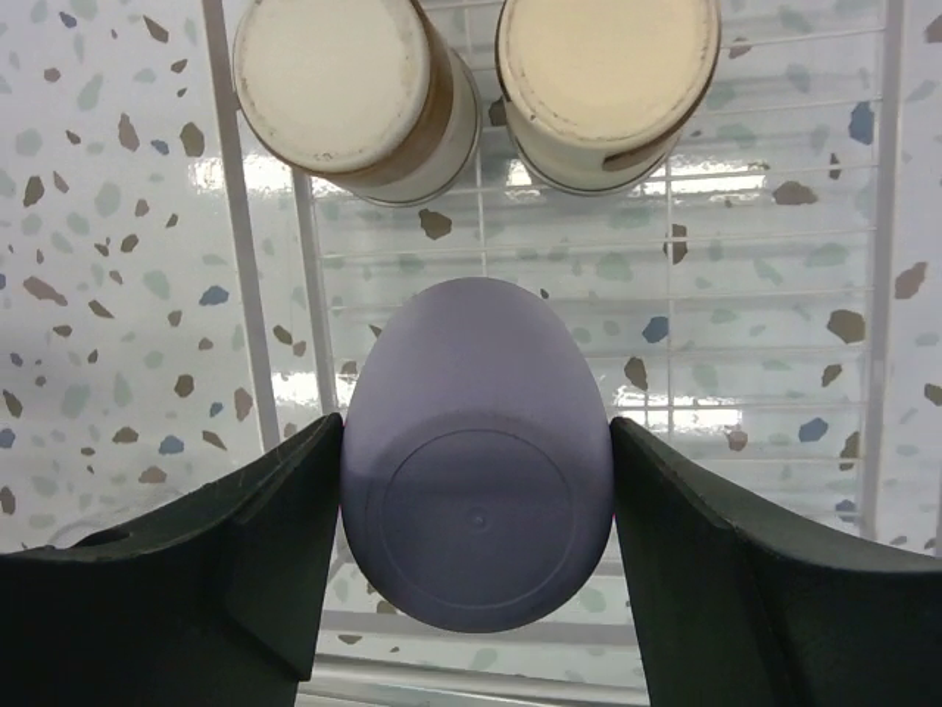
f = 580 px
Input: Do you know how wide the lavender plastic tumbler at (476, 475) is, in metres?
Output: Close to 0.054 m.
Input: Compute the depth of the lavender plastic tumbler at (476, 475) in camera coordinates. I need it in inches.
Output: Estimated at 4.3 in.
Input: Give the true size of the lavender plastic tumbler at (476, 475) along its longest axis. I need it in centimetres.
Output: I'd put the lavender plastic tumbler at (476, 475) at 8.5 cm.
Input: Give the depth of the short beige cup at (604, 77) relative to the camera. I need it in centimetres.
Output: Its depth is about 17.0 cm.
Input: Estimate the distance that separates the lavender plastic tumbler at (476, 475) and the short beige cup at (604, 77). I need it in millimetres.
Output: It's about 127 mm.
